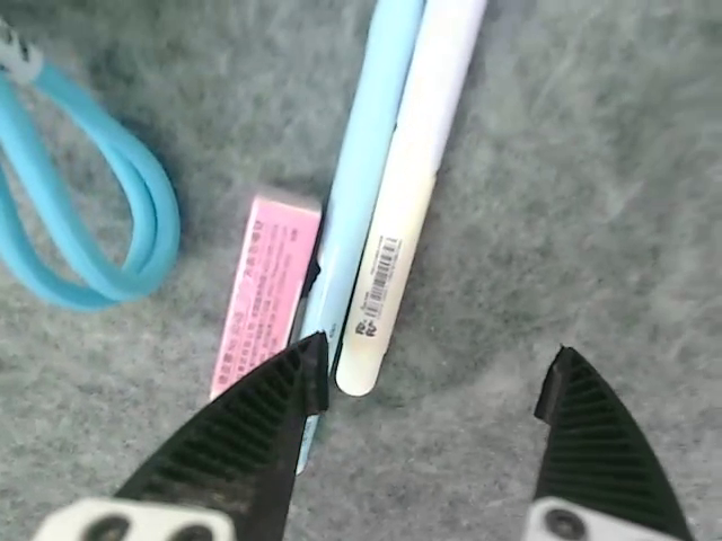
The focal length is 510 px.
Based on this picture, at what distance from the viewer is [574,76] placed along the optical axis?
0.12m

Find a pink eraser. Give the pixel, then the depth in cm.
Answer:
(262, 293), 12.3 cm

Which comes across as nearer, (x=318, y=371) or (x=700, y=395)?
(x=318, y=371)

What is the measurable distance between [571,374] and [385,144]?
0.221 ft

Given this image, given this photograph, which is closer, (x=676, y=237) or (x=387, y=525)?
(x=676, y=237)

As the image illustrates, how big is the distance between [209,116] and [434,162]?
55mm

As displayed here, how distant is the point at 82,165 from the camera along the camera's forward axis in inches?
4.88

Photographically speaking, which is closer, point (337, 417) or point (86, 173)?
point (86, 173)

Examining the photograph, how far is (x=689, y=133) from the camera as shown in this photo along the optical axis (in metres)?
0.13

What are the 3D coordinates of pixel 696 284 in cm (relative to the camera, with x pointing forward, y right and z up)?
(14.4, 9.1, -0.4)

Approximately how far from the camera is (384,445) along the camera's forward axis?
15.6 centimetres

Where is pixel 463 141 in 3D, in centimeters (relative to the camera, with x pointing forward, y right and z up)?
(12.7, 2.2, 3.2)

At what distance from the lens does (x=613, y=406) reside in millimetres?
102

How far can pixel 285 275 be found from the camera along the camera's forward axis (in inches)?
4.81

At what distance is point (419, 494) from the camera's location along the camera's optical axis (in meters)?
0.16

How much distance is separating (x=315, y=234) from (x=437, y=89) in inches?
1.71

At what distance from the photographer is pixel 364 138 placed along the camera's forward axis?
0.12 meters
